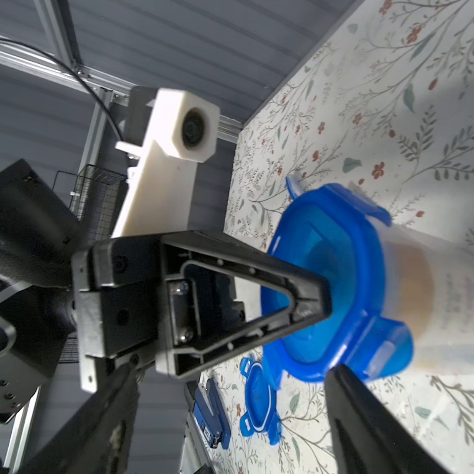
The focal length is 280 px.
Which way should I jog the tool to line it up with the blue clip lid at [327, 237], left or right?
A. right B. left
Answer:
A
What advance is still needed to bring the fingertips level with the blue clip lid at [327, 237]?
A. 2.6 cm B. 5.3 cm
Answer:
B
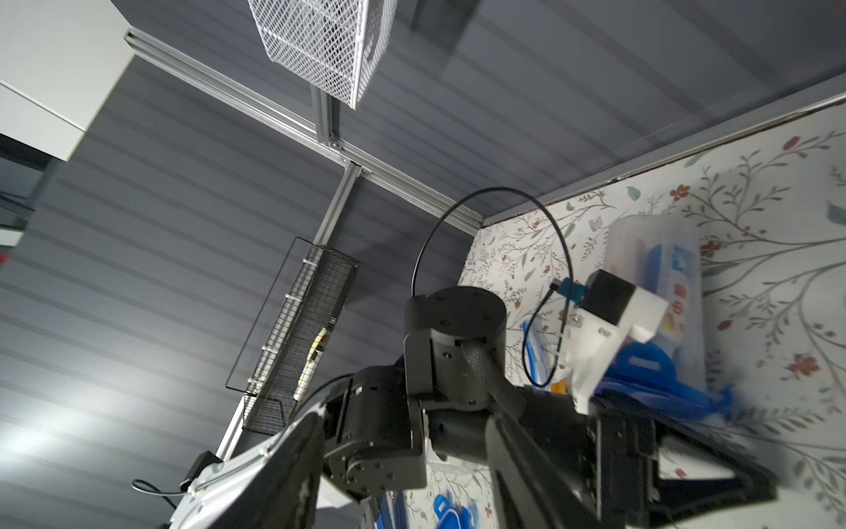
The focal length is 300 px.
Which way should I jog the tool to line it up with the blue lid at [641, 371], left or right?
A. left B. right
Answer:
B
What advance is still needed to bring the fingertips level with the blue lid at [641, 371]?
A. 6.8 cm B. 10.1 cm
Answer:
B
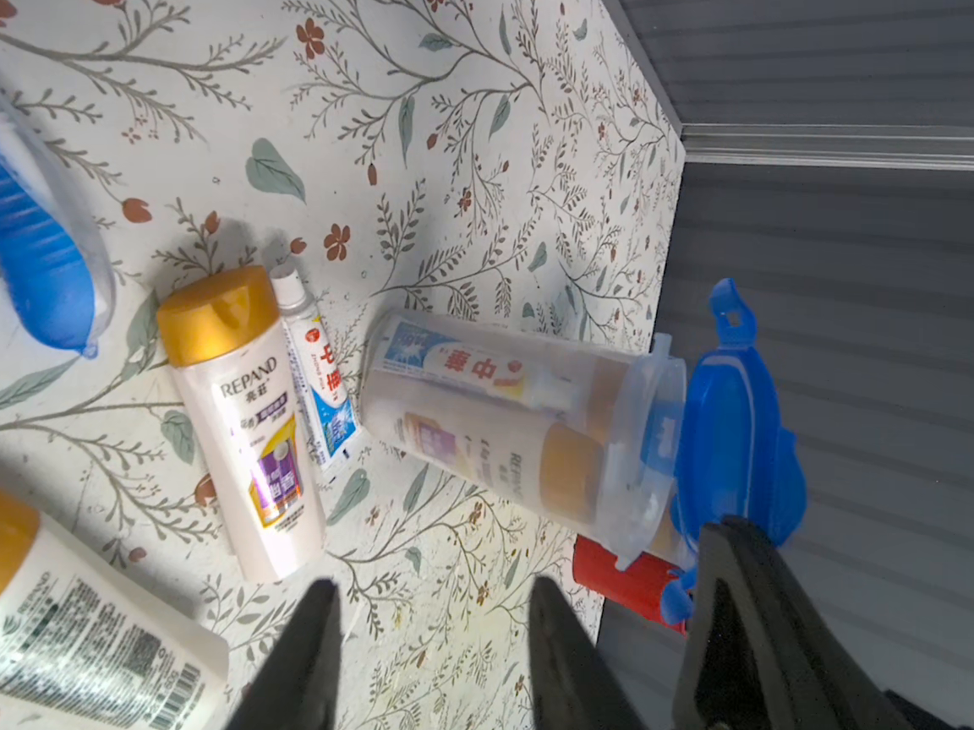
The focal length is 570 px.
Which way should I jog the tool to line it up with the blue lid, left or right?
A. right B. left
Answer:
A
What advance is still needed to bring the fingertips level with the blue lid?
A. 79.5 cm B. 36.5 cm C. 7.7 cm D. 16.7 cm
Answer:
C
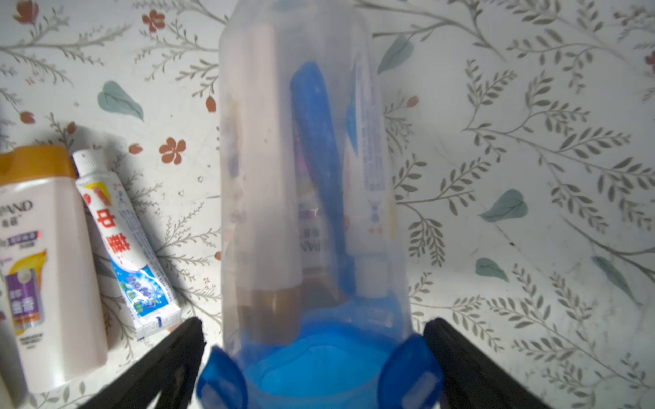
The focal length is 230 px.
Which way should I jog the tool to line it up with the toothpaste tube at [148, 294], left or right?
A. left B. right
Answer:
A
What advance is still needed to bring the fingertips level with the toothpaste tube at [148, 294]?
Answer:
3.2 cm
